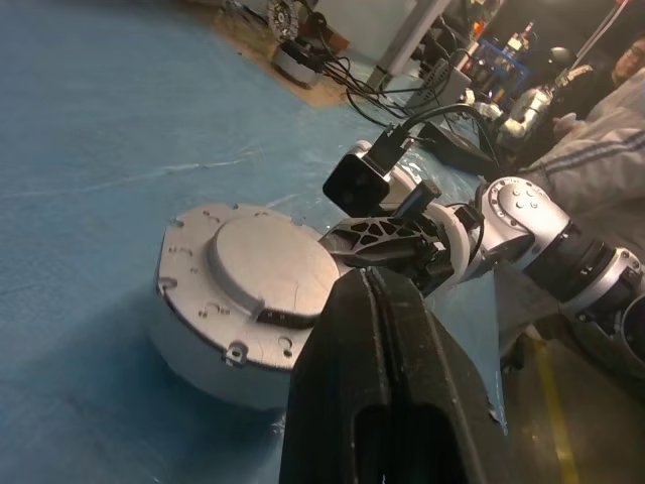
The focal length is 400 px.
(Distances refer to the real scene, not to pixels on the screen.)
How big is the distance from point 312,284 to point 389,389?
0.339 feet

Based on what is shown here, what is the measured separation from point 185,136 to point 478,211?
241mm

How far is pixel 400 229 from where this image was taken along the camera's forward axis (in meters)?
0.231

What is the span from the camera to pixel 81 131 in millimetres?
265

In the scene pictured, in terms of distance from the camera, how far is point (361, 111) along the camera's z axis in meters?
0.745

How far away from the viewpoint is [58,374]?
15.0cm

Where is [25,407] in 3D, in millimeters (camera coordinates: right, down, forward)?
(-103, 57, 137)

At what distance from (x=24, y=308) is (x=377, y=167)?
18.8 centimetres

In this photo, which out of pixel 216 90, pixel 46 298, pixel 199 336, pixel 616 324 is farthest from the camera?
pixel 216 90

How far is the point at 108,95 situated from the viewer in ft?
1.038

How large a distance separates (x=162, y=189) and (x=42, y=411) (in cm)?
16.1

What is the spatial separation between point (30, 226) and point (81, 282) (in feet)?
0.132

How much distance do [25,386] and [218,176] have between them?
0.205 metres

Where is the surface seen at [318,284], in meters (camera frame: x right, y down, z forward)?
(-0.002, 0.017, 0.165)

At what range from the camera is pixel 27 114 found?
248mm

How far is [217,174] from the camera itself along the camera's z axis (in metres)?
0.318

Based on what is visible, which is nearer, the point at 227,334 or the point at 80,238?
the point at 227,334

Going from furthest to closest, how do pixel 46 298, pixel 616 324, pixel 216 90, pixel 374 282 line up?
pixel 216 90 > pixel 616 324 > pixel 46 298 > pixel 374 282

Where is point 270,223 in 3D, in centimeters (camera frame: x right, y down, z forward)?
(-2.4, -1.0, 18.0)

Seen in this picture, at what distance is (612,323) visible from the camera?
0.980ft

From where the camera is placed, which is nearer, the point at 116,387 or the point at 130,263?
the point at 116,387

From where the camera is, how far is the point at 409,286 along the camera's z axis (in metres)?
0.084

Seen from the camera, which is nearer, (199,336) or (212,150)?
(199,336)
